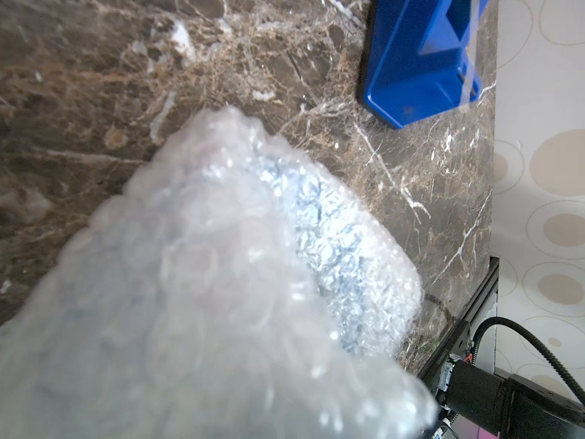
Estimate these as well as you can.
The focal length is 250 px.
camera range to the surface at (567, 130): 43 centimetres.
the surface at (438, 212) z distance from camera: 32 centimetres.
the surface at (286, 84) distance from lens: 15 centimetres.
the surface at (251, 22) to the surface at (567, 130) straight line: 57 centimetres.
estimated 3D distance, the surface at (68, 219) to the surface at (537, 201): 68 centimetres.
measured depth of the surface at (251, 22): 13 centimetres.
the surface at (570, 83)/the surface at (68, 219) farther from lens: The surface at (570, 83).
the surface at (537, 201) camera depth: 49 centimetres.
